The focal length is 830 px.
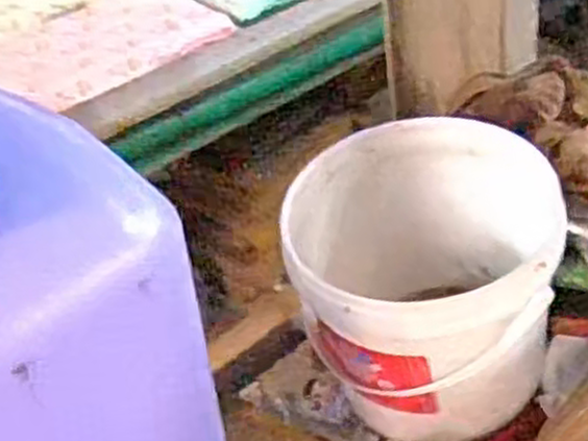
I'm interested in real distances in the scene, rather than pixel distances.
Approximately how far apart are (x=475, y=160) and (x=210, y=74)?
0.632 meters

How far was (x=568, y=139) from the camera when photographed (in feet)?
2.447

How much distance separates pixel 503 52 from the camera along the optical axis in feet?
2.787

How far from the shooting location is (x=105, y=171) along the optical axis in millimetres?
308

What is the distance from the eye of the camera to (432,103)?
965mm

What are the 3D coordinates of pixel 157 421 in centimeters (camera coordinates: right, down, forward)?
(-5.1, 7.7, 32.3)

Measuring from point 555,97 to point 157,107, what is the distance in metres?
0.578

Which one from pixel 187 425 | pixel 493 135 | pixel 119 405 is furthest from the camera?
pixel 493 135

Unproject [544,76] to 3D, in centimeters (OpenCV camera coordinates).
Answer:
(24.2, -14.0, 78.5)

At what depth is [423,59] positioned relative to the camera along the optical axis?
0.941 meters

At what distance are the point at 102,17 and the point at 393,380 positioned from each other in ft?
3.044

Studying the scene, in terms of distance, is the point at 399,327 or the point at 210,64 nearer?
the point at 399,327

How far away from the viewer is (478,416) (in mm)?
600

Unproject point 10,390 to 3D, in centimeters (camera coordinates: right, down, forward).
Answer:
(-8.5, 5.2, 26.8)

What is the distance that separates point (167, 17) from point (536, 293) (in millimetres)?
913

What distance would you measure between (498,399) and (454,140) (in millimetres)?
208

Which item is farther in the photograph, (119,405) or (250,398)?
(250,398)

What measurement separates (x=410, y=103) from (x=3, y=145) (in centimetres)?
74.2

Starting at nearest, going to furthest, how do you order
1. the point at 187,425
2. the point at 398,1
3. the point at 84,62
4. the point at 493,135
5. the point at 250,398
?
the point at 187,425 < the point at 493,135 < the point at 250,398 < the point at 398,1 < the point at 84,62

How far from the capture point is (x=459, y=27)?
88.9 cm

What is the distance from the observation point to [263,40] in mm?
1277

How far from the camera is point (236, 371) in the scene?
0.726 metres
